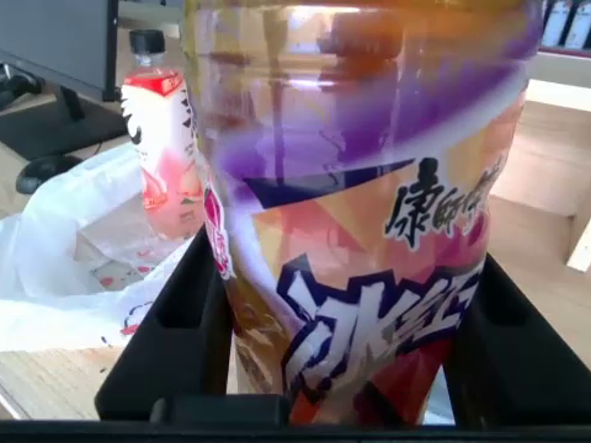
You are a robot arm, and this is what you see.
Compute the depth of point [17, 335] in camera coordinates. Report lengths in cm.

26.1 cm

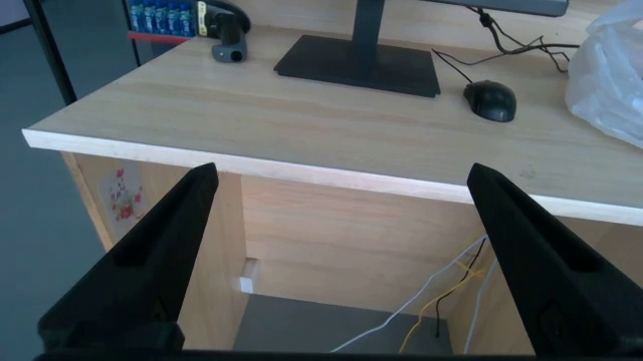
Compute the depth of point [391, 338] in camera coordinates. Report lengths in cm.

110.3 cm

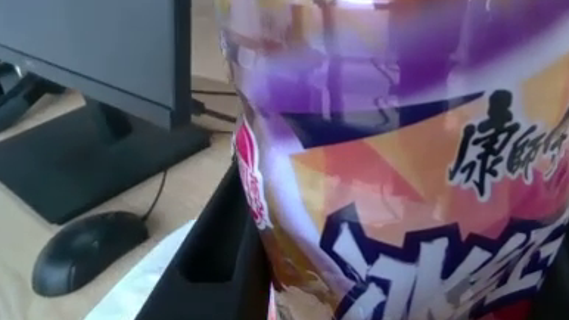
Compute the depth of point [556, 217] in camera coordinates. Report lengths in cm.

7.3 cm

